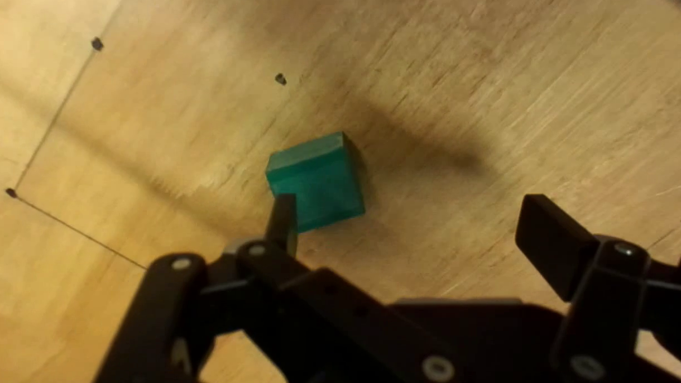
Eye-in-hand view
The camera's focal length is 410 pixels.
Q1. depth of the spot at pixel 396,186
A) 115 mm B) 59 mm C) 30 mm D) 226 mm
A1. D) 226 mm

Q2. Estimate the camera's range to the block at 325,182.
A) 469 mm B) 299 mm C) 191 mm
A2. C) 191 mm

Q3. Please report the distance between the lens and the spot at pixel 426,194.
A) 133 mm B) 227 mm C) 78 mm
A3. B) 227 mm

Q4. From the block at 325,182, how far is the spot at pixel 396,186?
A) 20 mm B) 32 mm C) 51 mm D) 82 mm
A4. C) 51 mm

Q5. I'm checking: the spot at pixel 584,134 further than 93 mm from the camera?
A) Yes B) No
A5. A) Yes

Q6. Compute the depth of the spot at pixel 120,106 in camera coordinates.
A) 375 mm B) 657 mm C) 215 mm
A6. C) 215 mm

